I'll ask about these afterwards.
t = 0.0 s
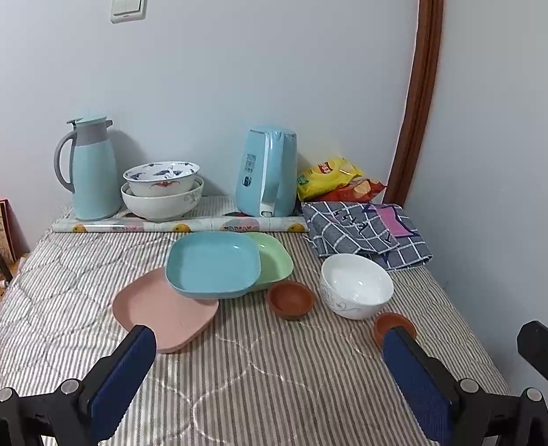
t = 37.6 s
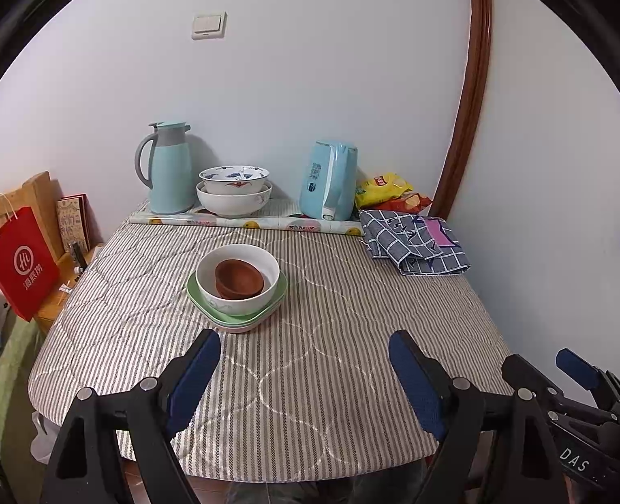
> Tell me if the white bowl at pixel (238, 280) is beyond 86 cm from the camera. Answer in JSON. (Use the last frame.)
{"answer": false}
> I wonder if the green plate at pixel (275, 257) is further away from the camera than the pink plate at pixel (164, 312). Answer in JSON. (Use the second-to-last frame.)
{"answer": true}
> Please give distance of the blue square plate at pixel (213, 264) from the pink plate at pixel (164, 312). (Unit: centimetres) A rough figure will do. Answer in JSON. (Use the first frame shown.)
{"answer_cm": 11}
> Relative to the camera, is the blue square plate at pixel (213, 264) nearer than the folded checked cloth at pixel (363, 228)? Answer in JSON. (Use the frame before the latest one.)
{"answer": true}
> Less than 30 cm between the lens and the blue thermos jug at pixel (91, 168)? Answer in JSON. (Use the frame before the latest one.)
{"answer": false}
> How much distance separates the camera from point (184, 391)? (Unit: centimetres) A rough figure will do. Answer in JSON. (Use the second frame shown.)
{"answer_cm": 7}
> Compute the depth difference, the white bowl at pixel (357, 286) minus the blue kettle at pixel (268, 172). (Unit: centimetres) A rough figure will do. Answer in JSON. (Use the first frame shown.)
{"answer_cm": -8}
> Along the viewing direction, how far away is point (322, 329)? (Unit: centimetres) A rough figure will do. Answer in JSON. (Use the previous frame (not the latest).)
{"answer_cm": 38}
